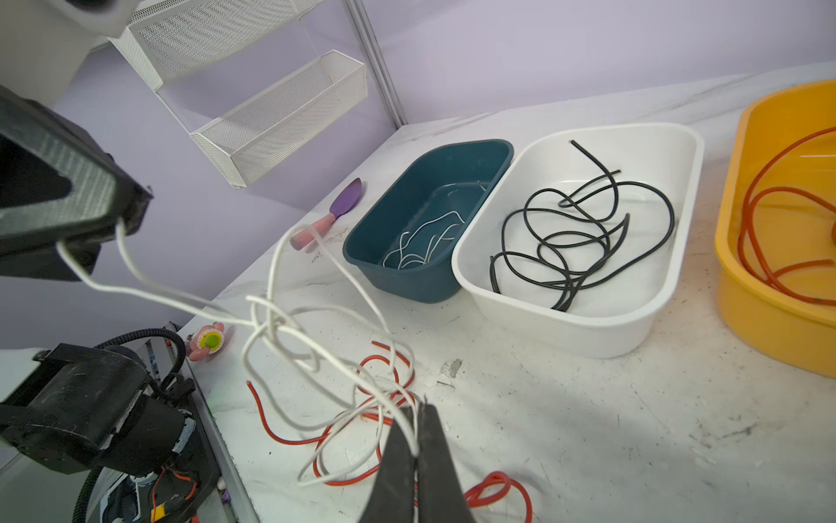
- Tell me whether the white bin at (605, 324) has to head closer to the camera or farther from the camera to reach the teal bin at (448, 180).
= farther
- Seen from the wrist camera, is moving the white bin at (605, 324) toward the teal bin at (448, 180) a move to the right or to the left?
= left
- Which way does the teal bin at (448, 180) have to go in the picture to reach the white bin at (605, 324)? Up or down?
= down
